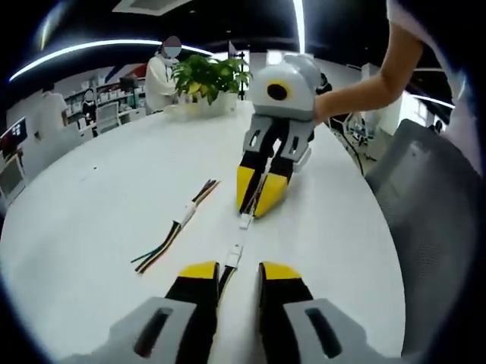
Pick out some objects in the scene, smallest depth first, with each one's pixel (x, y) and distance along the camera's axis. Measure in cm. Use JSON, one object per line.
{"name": "multicolored wire bundle", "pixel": [228, 271], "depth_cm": 11.8}
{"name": "green potted plant", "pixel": [206, 81], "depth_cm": 55.0}

